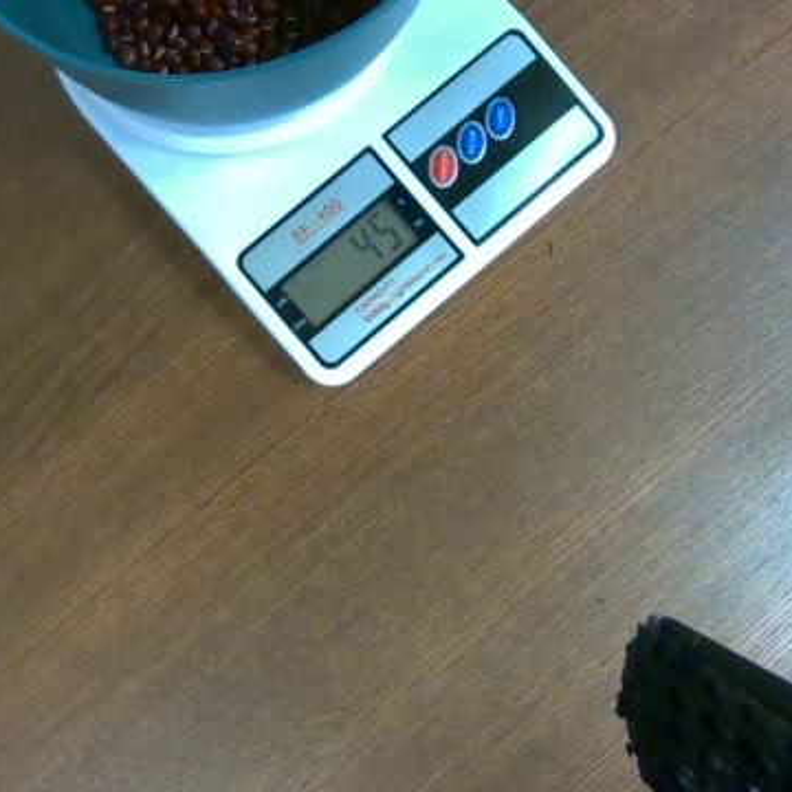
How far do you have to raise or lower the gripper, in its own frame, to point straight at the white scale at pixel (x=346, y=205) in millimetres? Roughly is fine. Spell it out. Up: nineteen millimetres.
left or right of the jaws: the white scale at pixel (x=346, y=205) Right.
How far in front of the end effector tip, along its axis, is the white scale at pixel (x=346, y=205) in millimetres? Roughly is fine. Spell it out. Two hundred three millimetres.
